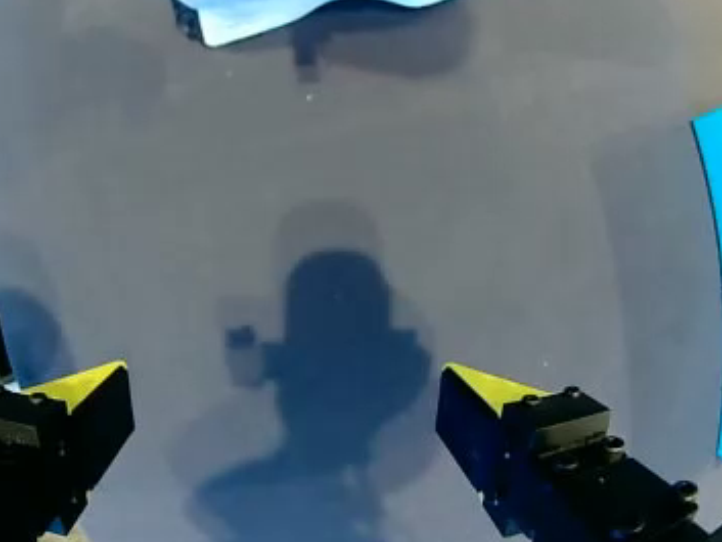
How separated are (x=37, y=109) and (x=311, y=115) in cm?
23.0

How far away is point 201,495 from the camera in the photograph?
29.4 centimetres

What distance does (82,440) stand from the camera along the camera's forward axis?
8.0 cm

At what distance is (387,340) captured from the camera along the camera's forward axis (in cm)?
29.3

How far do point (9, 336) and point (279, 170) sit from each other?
0.271 meters

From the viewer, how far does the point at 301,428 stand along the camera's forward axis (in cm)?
29.4

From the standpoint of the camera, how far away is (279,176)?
0.915 feet

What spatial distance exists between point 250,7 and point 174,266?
190mm

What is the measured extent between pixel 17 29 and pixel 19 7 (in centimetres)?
2.7

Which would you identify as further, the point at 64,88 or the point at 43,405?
the point at 64,88

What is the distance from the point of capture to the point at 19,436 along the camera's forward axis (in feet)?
0.198

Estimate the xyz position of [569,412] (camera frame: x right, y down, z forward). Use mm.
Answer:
(47, 32, 84)

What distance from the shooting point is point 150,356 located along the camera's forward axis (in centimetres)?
28.2

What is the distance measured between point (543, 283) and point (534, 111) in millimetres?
125

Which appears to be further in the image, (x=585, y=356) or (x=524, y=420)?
(x=585, y=356)

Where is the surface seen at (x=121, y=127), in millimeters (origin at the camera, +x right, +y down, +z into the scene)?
(-174, -103, 267)

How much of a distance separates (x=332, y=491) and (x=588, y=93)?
0.365m

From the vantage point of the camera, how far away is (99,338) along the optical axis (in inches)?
10.94

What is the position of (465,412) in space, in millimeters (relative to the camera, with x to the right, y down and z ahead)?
(29, 39, 111)

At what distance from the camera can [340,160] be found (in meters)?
0.281

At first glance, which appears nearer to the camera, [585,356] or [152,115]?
[152,115]
